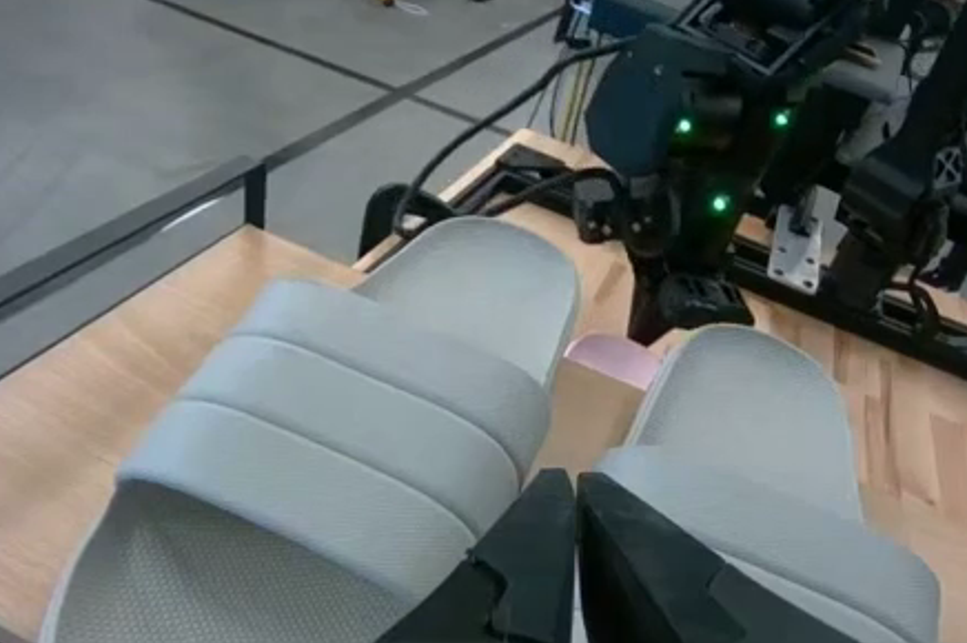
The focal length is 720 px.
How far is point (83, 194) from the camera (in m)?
1.71
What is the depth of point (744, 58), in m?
0.39
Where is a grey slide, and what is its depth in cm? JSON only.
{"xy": [733, 444], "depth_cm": 26.0}
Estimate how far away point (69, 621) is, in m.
0.17
